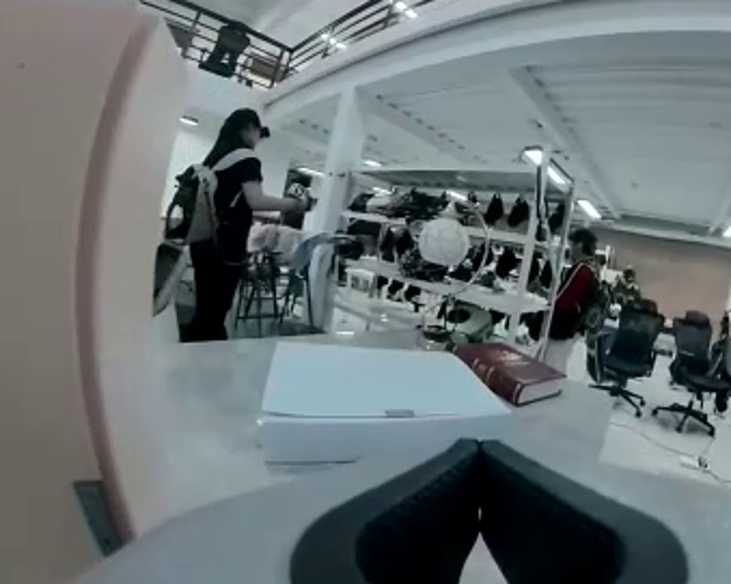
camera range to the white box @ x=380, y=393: 44.3 centimeters
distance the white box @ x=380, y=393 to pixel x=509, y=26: 232.0 centimeters
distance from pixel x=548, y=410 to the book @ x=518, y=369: 10.8 centimeters
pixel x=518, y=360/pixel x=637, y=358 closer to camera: Pixel x=518, y=360
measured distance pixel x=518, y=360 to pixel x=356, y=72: 317.5 centimeters
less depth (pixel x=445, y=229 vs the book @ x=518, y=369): The book @ x=518, y=369
